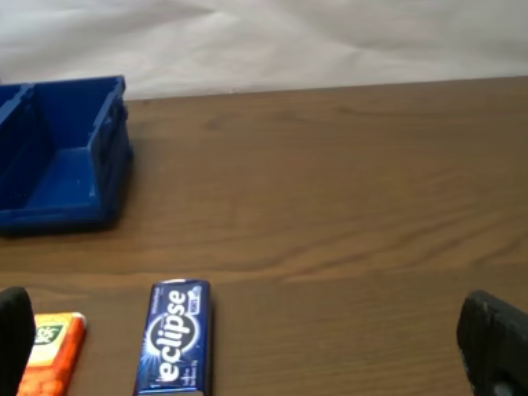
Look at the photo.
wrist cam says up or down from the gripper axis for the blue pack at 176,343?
down
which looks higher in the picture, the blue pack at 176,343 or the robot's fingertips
the robot's fingertips
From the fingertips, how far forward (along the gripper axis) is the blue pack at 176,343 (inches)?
3.9 in
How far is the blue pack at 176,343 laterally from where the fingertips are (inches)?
1.7 in to the left
